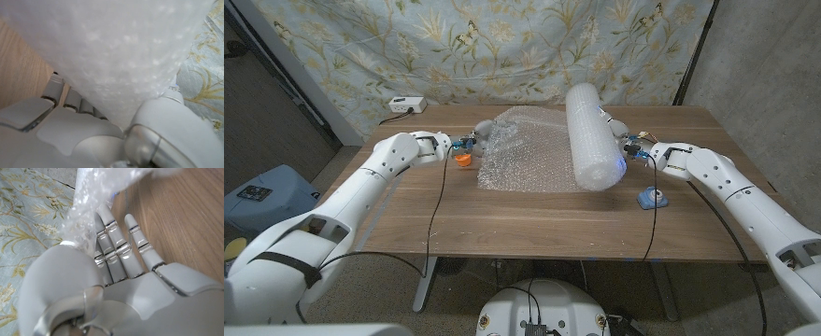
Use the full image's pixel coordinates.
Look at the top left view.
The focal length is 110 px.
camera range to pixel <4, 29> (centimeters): 15.9
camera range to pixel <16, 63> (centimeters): 16.2
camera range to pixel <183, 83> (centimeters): 46.0
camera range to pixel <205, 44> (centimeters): 49.8
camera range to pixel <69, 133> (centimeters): 5.4
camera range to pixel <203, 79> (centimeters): 44.6
